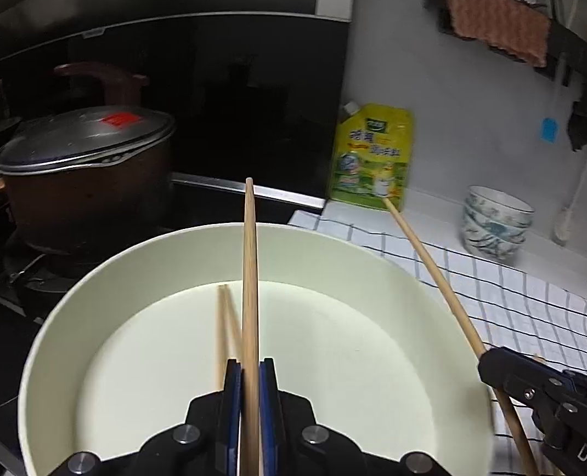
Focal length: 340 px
The actual distance between the spot at pixel <398, 415> and the spot at pixel <201, 464> is close to 0.194 meters.
From where the picture was taken, the spot at pixel <398, 415> is about 0.212 meters away.
The direct distance between the spot at pixel <391, 317> and the spot at pixel <361, 212> works out to 0.290 meters.
From the viewpoint of this photo, the spot at pixel <391, 317> is 0.276 meters away.
The estimated distance from the spot at pixel <39, 354> to the spot at pixel <119, 328> is 0.092 meters.
The front-to-back separation from the spot at pixel <119, 328> back to the spot at pixel <361, 212> is 0.306 meters.
Measured from the camera, the spot at pixel <201, 464> is 0.062 meters away.
